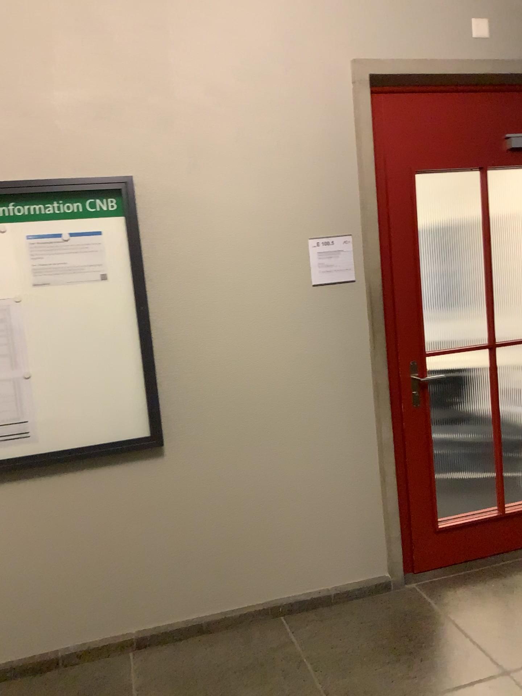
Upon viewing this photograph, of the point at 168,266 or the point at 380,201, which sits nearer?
the point at 168,266

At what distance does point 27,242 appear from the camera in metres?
2.30

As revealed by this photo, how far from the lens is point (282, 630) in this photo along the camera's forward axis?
8.16 ft

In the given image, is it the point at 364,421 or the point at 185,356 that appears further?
the point at 364,421

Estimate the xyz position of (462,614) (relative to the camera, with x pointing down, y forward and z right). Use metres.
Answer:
(1.19, 2.51, 0.88)

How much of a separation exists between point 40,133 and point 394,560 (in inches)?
96.8

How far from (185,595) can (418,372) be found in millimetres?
1504

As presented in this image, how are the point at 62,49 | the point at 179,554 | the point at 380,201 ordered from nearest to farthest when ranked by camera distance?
the point at 62,49 < the point at 179,554 < the point at 380,201

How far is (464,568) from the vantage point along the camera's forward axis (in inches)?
114

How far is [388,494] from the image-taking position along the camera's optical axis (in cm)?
275

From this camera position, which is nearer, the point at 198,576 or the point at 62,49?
the point at 62,49

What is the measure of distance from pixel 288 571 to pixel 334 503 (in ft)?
1.24

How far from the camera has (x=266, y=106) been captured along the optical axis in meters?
2.50

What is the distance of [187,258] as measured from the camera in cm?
247

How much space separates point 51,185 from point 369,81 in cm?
149

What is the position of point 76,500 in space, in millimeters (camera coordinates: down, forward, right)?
(667, 2408, -766)

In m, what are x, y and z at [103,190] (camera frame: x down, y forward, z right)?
(-0.61, 2.33, -0.63)

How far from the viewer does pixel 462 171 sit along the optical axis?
2.81 m

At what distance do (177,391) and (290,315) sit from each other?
61 centimetres

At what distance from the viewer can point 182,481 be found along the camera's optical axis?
8.28 ft

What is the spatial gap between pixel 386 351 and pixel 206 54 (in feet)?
5.05

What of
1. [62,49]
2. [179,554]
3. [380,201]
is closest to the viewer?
[62,49]

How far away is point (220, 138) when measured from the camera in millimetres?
2461
